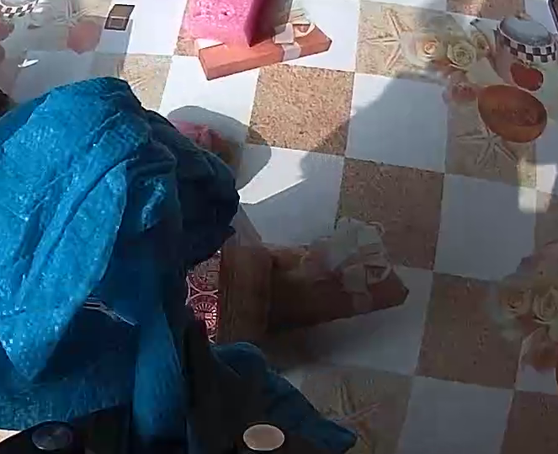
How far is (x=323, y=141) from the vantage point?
33.4cm

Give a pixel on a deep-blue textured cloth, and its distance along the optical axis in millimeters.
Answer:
[69,242], 84 millimeters

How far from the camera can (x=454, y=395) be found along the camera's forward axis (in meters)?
0.289

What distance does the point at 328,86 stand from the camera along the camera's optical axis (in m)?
0.343

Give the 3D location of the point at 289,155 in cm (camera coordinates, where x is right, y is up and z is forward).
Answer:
(0.8, 4.6, 33.4)

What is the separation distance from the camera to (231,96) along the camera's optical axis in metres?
0.348

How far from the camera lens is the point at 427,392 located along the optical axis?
29.1cm

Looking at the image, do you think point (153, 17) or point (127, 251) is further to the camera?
point (153, 17)

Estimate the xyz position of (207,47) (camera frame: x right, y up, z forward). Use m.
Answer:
(-0.049, 0.130, 0.359)

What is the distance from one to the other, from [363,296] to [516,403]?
4.75 inches

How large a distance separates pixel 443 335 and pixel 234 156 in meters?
0.175

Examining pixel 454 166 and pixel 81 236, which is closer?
pixel 81 236

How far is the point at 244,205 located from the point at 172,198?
0.234 m

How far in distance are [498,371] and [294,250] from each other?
150mm

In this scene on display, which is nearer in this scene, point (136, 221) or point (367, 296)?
point (136, 221)

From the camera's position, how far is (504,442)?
0.278m

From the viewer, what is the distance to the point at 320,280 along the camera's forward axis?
314mm

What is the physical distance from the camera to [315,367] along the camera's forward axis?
0.301 meters
